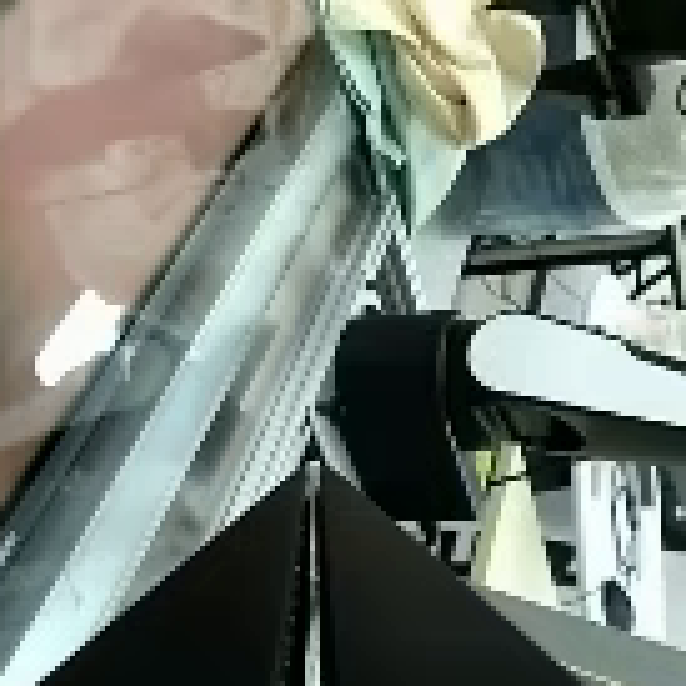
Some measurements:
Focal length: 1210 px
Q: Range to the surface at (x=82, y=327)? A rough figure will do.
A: 55 cm
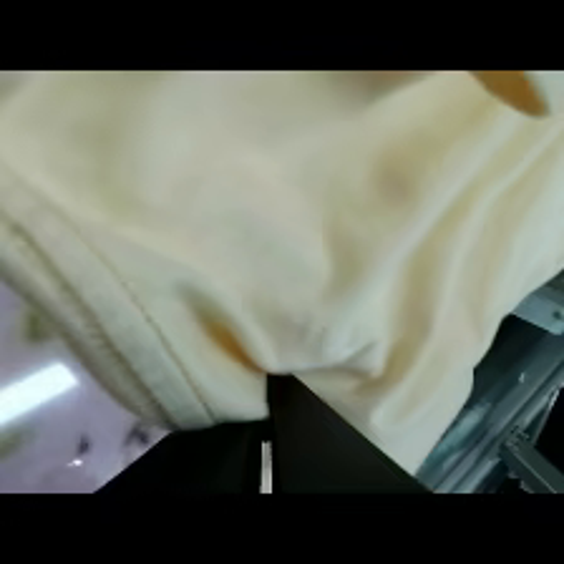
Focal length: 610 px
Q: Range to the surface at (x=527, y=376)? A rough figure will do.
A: 54 cm
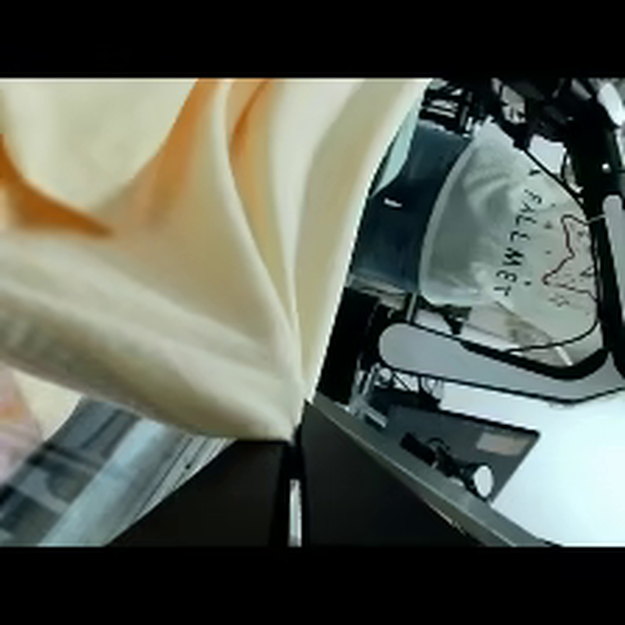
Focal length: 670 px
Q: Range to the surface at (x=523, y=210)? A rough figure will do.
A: 129 cm
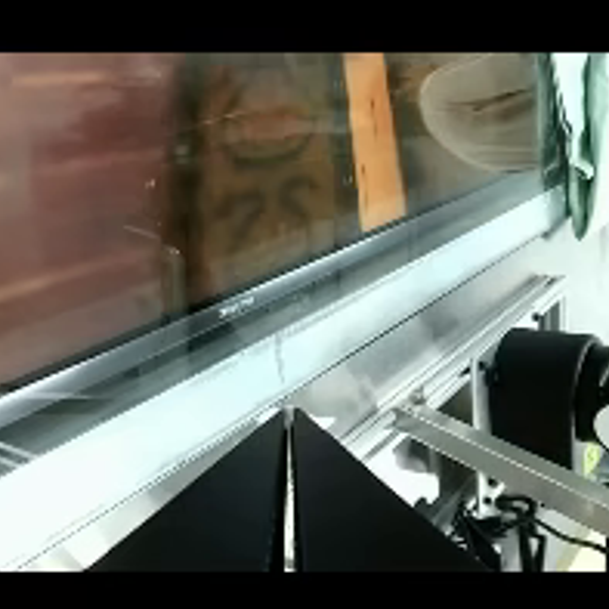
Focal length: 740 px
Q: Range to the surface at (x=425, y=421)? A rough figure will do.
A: 50 cm
